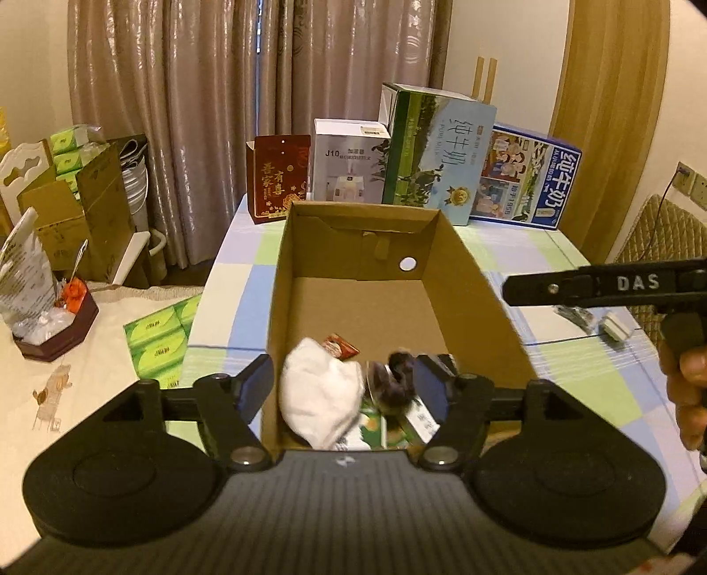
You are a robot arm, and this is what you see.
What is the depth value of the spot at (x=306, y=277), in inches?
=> That's 19.9 in.
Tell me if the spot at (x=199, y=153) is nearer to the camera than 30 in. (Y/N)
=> N
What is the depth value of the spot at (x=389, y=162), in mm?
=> Around 580 mm.
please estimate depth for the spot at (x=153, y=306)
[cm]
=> 76.9 cm.
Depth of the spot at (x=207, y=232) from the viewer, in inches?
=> 64.7 in, roughly.
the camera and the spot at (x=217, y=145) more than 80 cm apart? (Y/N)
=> Y
